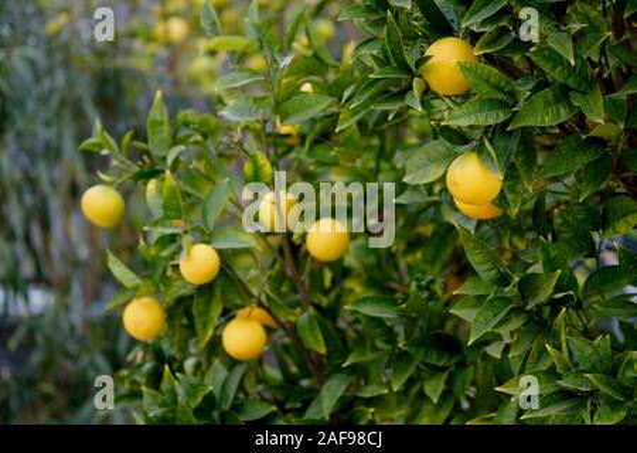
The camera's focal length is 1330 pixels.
The width across the green leaf @ <545, 109> works out to 4 cm.
From the image, the width of the ripe lemon @ <448, 65> is estimated at 7 cm.
